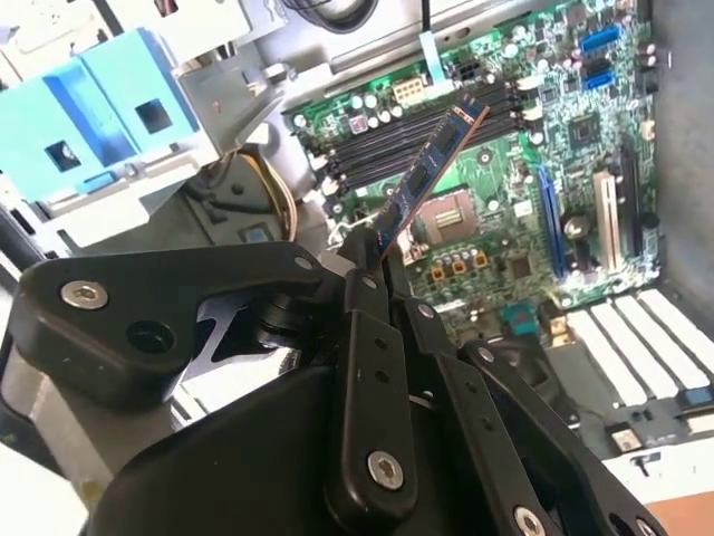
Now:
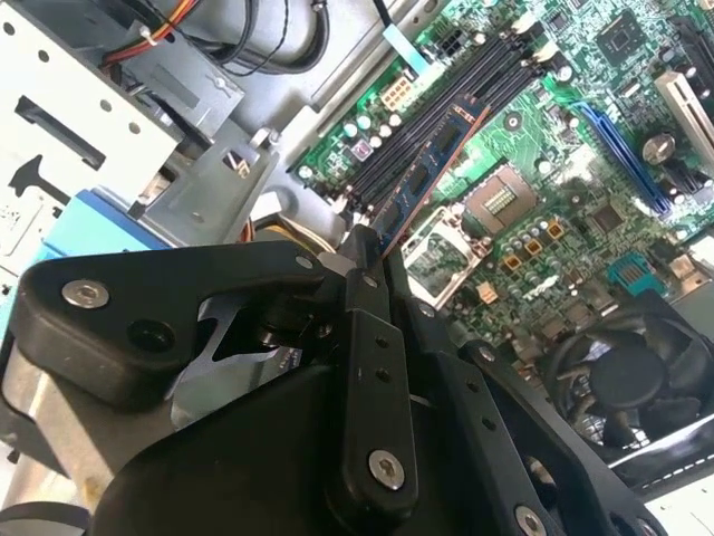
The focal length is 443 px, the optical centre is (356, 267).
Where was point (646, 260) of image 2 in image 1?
[535, 312]
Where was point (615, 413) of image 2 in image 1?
hidden
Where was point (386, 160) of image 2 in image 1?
[375, 142]
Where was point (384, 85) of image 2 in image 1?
[399, 78]
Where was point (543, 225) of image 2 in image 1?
[473, 252]
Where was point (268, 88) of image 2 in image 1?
[299, 32]
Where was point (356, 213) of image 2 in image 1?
[328, 177]
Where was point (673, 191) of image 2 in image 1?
[574, 265]
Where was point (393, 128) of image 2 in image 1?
[392, 118]
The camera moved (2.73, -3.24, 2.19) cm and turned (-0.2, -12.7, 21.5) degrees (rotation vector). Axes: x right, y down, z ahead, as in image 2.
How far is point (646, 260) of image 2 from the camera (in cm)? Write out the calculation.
Match in image 1: (535, 312)
Lens distortion: small
Corrected for the turn = (535, 312) rotated by (0.2, 12.7, -21.5) degrees = (665, 219)
Shift in y = 219 − 260 = -41 px
Pixels from centre = 219 − 267 = -48 px
Depth = (focal length × move down − pixels from centre × move ahead) / shift = (443 × (-3.24) − (-48) × 2.19) / (-41) = (-1435.32 − (-105.12)) / (-41) = -1330.2 / (-41) = 32.4 cm
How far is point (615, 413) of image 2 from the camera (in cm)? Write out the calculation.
Match in image 1: hidden, so can't triangulate
Estimated depth ≈ 25.5 cm
